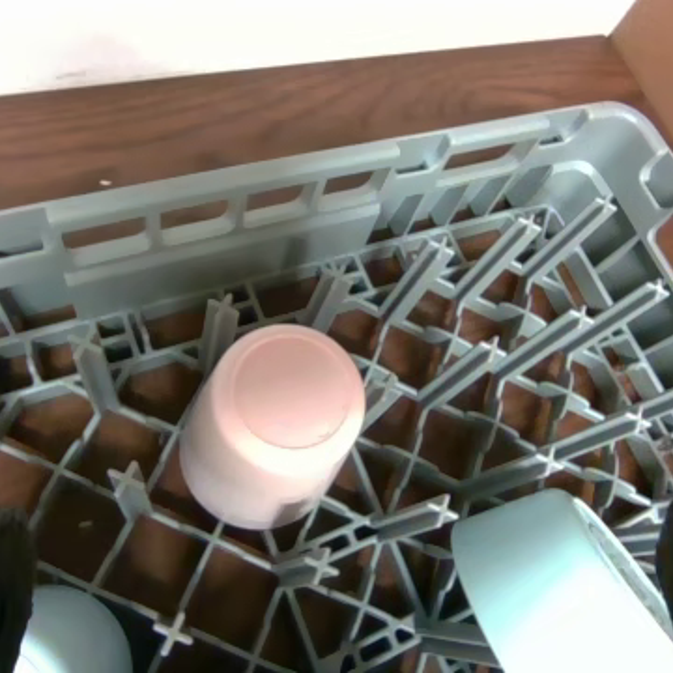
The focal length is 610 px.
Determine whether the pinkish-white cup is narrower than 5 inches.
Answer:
yes
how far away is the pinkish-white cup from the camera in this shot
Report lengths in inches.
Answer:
8.4
